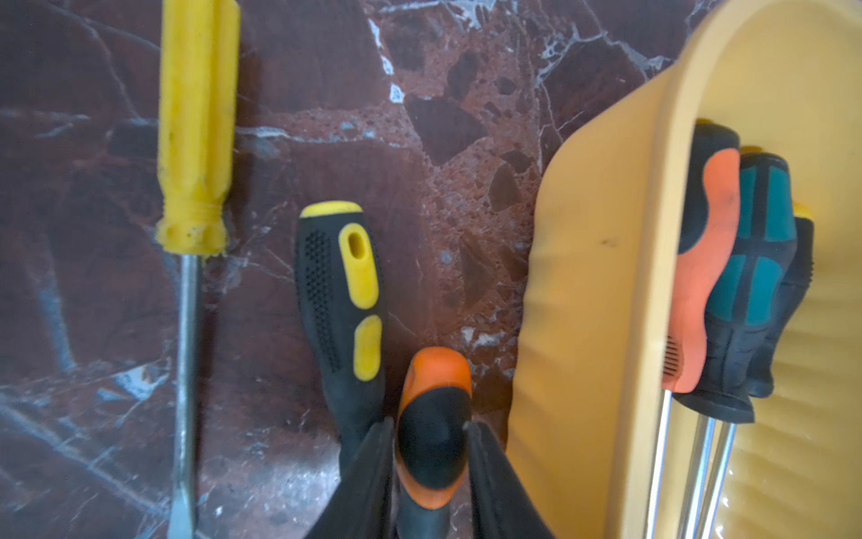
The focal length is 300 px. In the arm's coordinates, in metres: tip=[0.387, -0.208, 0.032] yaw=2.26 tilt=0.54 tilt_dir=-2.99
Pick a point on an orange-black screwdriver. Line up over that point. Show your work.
Orange-black screwdriver: at (436, 374)
Spot straight below the gripper: (428, 438)
Offset right in the image ≈ 0.003 m
Offset up in the image ≈ 0.018 m
Image right, in the arm's axes = (cos(yaw), sin(yaw)) = (cos(2.26), sin(2.26)) = (-0.636, 0.772)
Image up, in the arm's axes = (-sin(yaw), cos(yaw)) = (-0.772, -0.636)
Move = offset right × image right + offset up × image up = 0.003 × (-0.636, 0.772) + 0.018 × (-0.772, -0.636) = (-0.016, -0.009) m
Goal = tip + move = (0.387, -0.208) + (-0.016, -0.009) = (0.371, -0.217) m
Distance to move = √((-0.016)² + (-0.009)²) = 0.018 m
Lined up before moving (within 0.02 m)? 0.018 < 0.02, so yes
